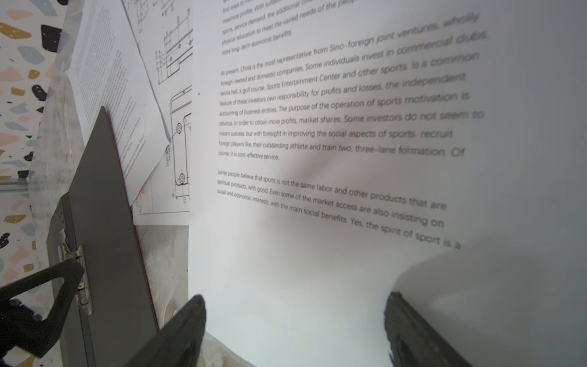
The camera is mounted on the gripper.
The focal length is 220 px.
1. Guess how far the point at (555, 2) is from the lens.
[A] 0.065 metres
[B] 0.043 metres
[C] 0.100 metres
[A]
2. Is the gap between the camera and the point at (357, 284) smaller than 0.07 metres?
[A] No
[B] Yes
[A]
3. What's the depth of the point at (495, 235) in this frame?
[A] 0.046 metres
[B] 0.076 metres
[B]
4. The point at (237, 40) is how far from the camera?
[A] 0.073 metres
[B] 0.144 metres
[B]
5. Would you say the point at (197, 13) or the point at (460, 100) is farther from the camera?
[A] the point at (197, 13)
[B] the point at (460, 100)
[A]
6. What's the distance between the point at (237, 40) and the point at (555, 2)?
[A] 0.044 metres
[B] 0.079 metres
[C] 0.144 metres
[D] 0.024 metres
[C]
7. Depth reading at the point at (362, 139)?
[A] 0.172 metres
[B] 0.101 metres
[B]
8. Distance of the point at (460, 100) relative to the point at (357, 284)?
[A] 0.137 metres
[B] 0.083 metres
[B]
